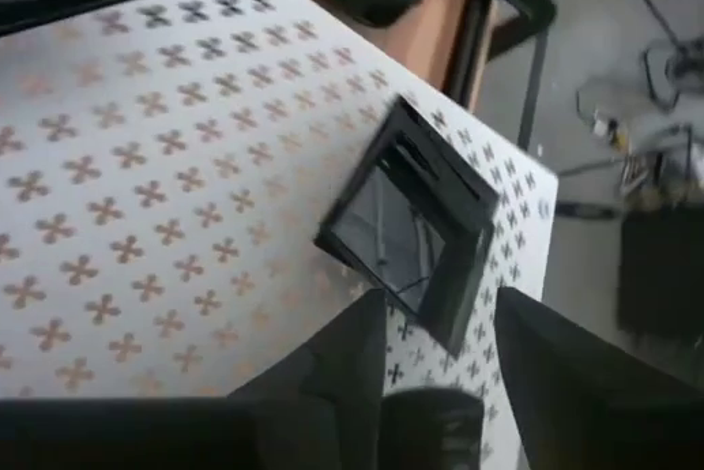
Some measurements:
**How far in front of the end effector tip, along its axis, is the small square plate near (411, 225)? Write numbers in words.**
five centimetres

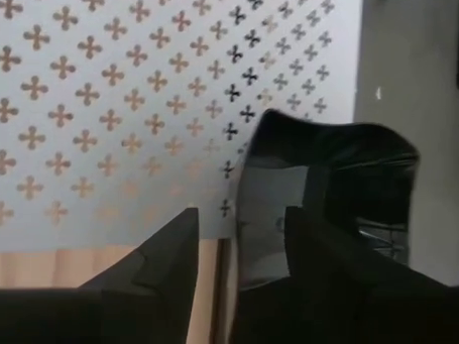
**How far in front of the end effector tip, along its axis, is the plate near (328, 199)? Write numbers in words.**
three centimetres

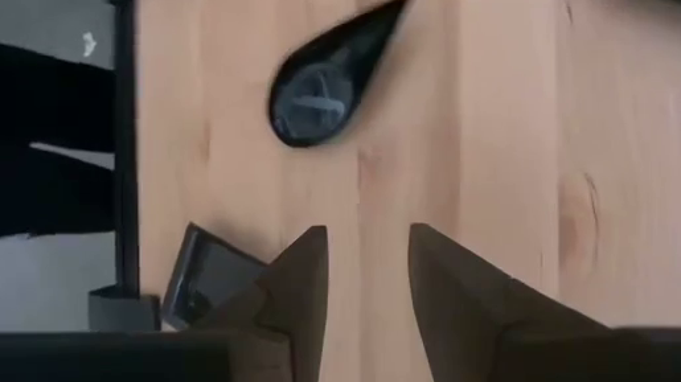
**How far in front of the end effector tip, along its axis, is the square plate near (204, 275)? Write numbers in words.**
ten centimetres

